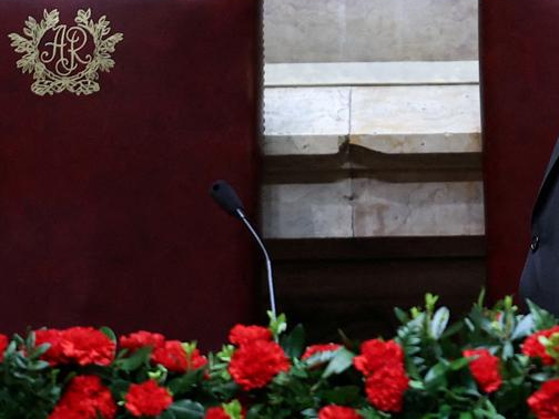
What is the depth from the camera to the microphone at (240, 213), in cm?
1106.5
